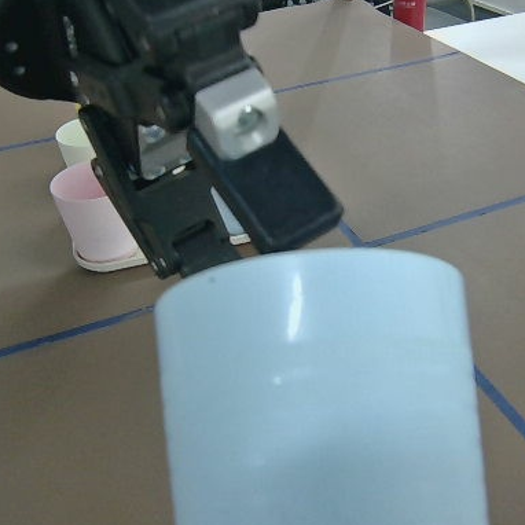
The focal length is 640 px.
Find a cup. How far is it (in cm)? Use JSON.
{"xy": [318, 373], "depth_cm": 13.1}
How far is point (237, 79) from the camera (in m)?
0.187
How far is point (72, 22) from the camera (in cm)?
21.4
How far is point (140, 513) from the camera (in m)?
0.405
